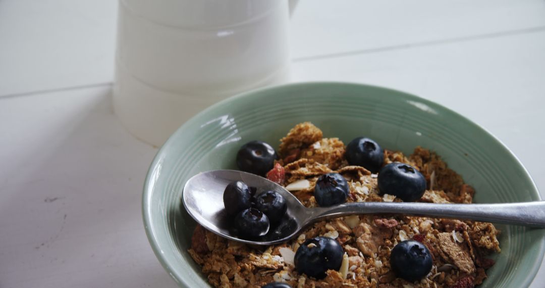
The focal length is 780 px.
The longest side of the blueberry seen at (401, 182) is approximately 0.02 meters.
